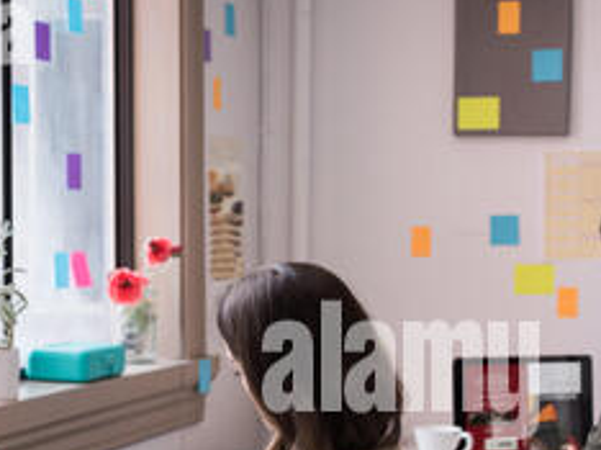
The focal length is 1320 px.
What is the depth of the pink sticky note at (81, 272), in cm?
282.4
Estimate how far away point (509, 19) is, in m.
3.400
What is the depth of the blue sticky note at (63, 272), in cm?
275.5
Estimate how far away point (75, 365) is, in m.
2.541
